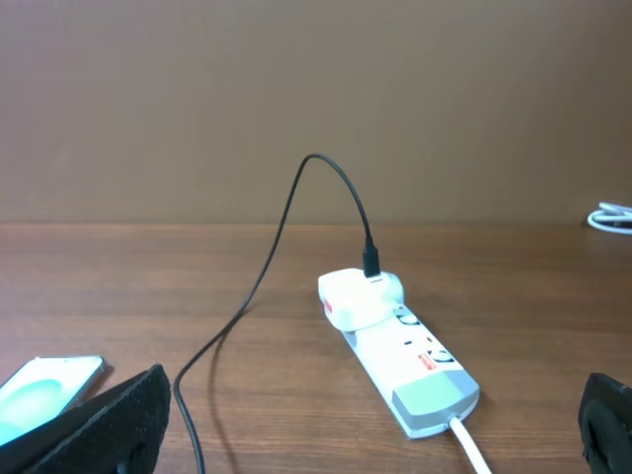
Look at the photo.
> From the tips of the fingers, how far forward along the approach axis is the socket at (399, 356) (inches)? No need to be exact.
8 in forward.
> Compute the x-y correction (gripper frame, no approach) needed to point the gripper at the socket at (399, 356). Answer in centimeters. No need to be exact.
You'd move 2 cm to the right and 16 cm down.
